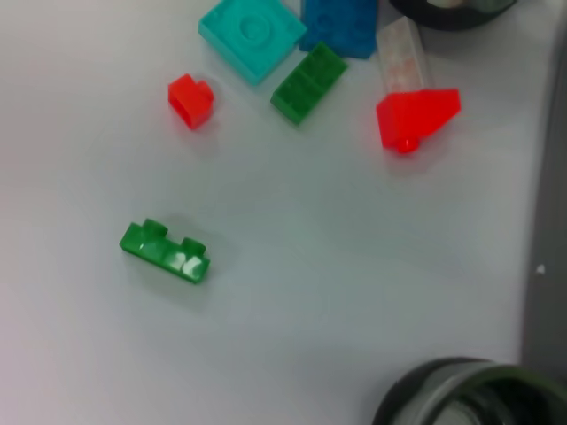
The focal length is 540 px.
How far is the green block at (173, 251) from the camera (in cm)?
19.2
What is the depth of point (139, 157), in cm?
21.0
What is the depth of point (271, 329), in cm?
20.9
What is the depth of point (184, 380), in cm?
19.8
